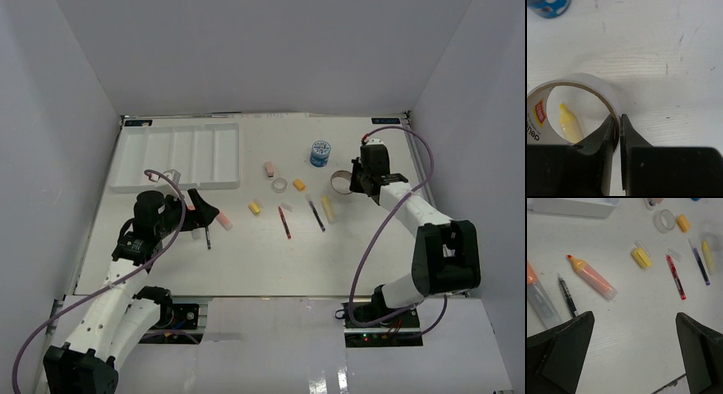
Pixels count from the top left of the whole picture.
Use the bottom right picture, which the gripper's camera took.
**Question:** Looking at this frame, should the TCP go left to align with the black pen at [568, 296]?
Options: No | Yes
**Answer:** Yes

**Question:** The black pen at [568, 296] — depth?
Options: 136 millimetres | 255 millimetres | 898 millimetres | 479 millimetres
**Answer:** 255 millimetres

